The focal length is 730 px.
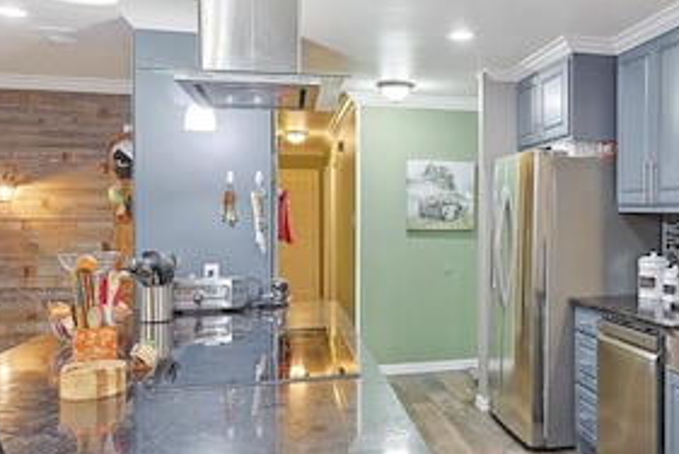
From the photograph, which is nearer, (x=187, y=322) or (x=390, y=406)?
(x=390, y=406)

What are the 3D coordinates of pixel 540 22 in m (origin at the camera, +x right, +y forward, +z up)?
(1.05, 3.71, 1.07)

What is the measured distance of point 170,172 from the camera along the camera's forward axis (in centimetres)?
412

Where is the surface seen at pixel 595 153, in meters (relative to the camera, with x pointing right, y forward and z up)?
(1.49, 4.05, 0.43)

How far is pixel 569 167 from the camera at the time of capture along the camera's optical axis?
397 cm

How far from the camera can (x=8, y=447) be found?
5.50 ft

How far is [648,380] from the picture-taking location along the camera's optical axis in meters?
3.08

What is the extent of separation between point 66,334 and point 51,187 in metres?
3.41

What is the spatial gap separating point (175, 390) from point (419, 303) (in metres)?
4.28

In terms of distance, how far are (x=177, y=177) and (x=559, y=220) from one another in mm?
2056

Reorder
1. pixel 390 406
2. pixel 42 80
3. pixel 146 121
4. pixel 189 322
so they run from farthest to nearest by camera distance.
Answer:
pixel 42 80 → pixel 146 121 → pixel 189 322 → pixel 390 406

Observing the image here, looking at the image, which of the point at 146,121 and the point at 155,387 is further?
the point at 146,121

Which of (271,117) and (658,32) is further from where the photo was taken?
(271,117)

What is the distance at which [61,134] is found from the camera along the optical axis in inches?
238

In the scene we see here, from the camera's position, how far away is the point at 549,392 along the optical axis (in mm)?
4030

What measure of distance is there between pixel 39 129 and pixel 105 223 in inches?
32.2

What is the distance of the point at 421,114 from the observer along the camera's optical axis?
619 cm

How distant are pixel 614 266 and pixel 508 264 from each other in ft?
2.22

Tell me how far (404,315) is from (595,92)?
110 inches

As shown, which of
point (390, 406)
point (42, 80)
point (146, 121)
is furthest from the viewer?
point (42, 80)

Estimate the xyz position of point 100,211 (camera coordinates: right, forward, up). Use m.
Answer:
(-1.72, 6.07, 0.12)

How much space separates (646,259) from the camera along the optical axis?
12.2 feet

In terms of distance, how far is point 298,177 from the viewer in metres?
9.14
